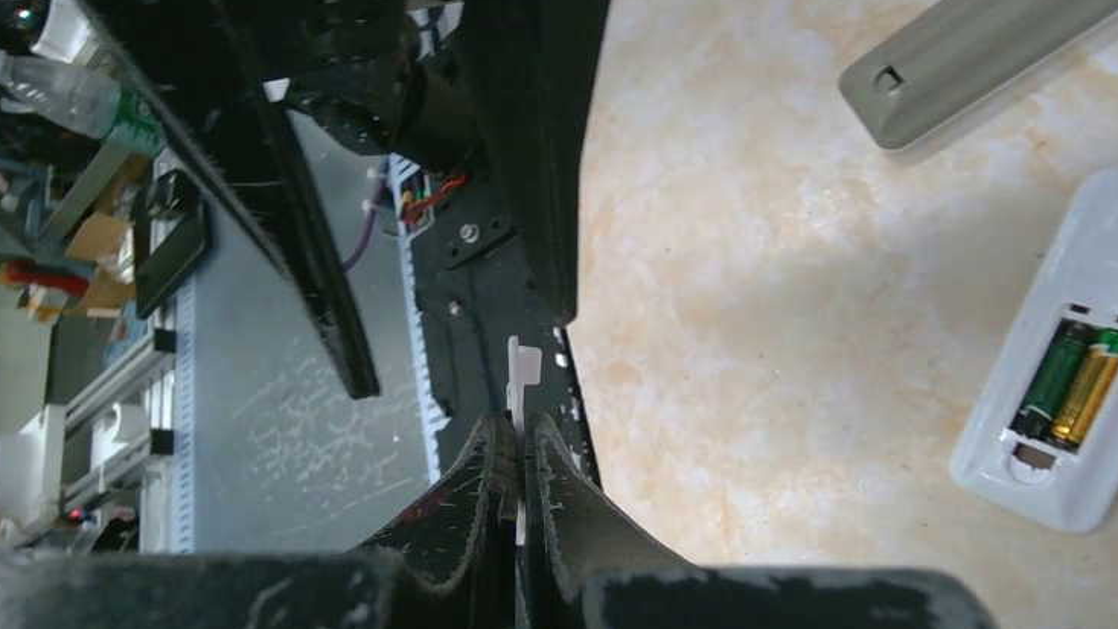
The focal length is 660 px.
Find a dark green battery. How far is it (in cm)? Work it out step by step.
Pixel: (1060, 364)
Edges: (1025, 434), (1081, 323)
Apparent span = √((1081 - 1025)² + (434 - 323)²) = 124 px
Physical span ≈ 4.5 cm
Depth = focal length · physical span / apparent span = 660 · 4.5 / 124 = 24.0 cm
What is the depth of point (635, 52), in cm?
41.5
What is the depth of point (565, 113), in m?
0.128
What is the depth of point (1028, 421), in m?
0.239
